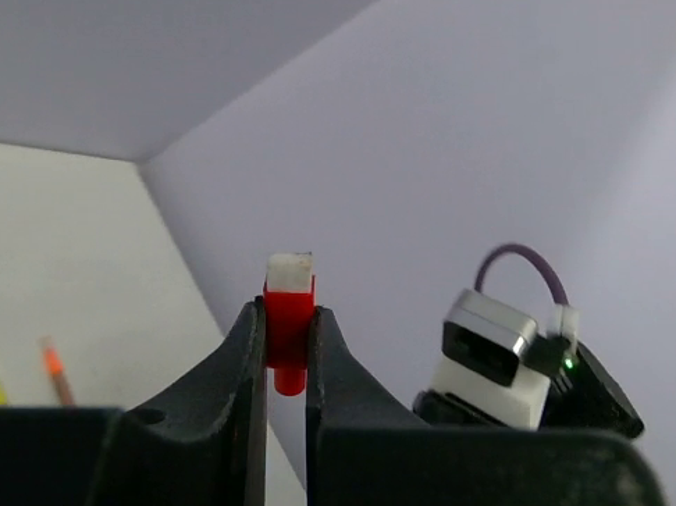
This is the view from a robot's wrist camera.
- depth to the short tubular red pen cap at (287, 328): 14.0cm
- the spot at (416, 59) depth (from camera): 80.8cm
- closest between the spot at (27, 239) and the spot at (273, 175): The spot at (27, 239)
